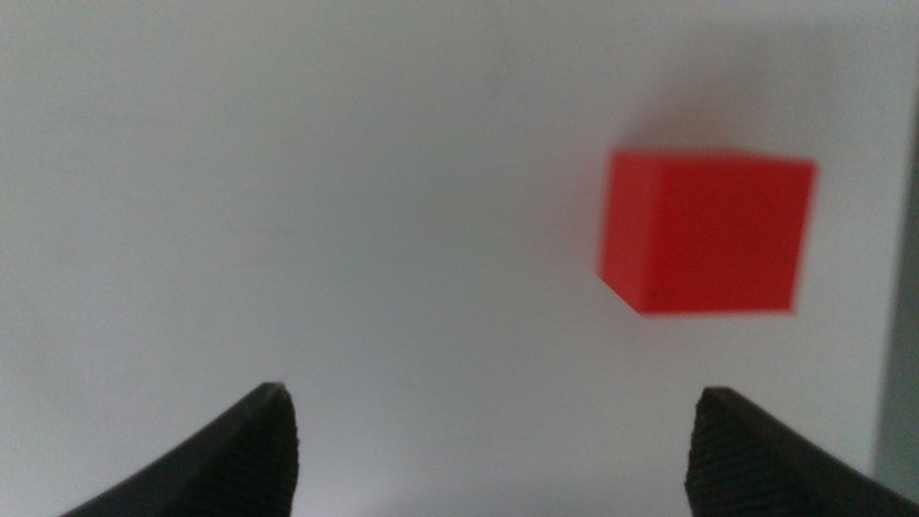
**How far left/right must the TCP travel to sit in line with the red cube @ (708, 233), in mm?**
The arm's lateral step to align the jaws with the red cube @ (708, 233) is 69 millimeters right.

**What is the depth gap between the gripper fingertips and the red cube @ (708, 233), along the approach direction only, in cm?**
For the fingertips to be even with the red cube @ (708, 233), the arm must advance 8.8 centimeters.

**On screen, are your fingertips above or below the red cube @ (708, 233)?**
In the image, the fingertips are below the red cube @ (708, 233).

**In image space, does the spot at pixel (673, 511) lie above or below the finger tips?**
The spot at pixel (673, 511) appears below the finger tips in the picture.

